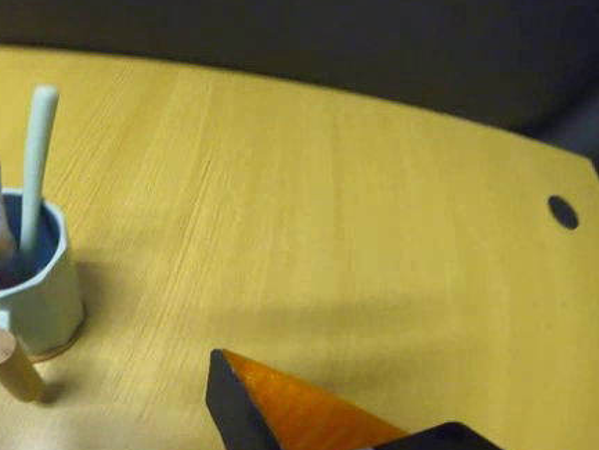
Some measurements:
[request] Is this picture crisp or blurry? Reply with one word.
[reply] Blurry
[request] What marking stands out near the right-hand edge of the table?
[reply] There is a dark oval spot near the table's right-hand edge.
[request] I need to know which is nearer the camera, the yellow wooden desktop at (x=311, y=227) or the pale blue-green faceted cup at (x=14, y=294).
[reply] the pale blue-green faceted cup
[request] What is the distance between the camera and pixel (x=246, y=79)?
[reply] 536 mm
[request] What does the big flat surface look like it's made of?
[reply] Wood or wood-effect laminate
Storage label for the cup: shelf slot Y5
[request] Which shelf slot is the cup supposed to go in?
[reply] The cup is supposed to go in shelf slot Y5.
